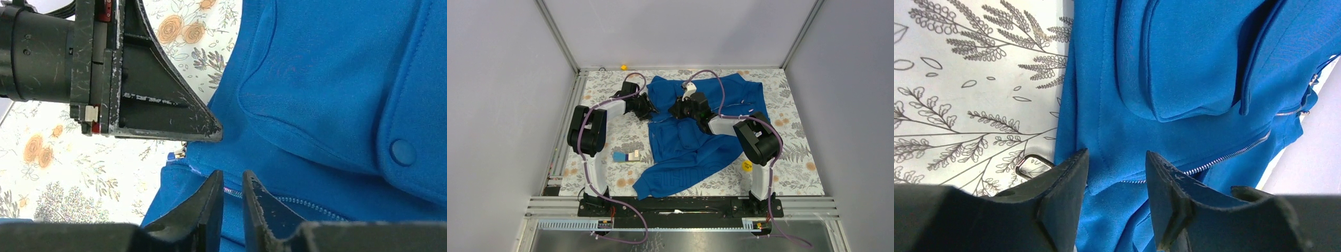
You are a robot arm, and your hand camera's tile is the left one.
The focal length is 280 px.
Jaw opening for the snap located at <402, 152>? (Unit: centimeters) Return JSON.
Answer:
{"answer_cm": 1.3}
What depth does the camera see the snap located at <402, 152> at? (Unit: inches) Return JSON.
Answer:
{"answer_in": 5.9}
